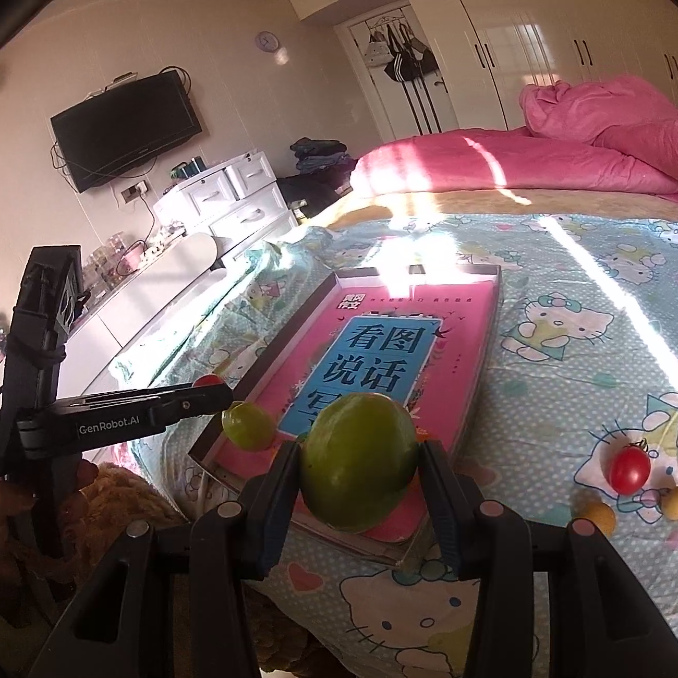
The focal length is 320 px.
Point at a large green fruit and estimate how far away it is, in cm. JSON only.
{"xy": [358, 462], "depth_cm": 9.9}
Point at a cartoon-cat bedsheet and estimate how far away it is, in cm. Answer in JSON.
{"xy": [574, 324], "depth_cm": 26.4}
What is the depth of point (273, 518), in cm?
7.8
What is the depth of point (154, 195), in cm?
119.8
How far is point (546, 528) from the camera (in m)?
0.071
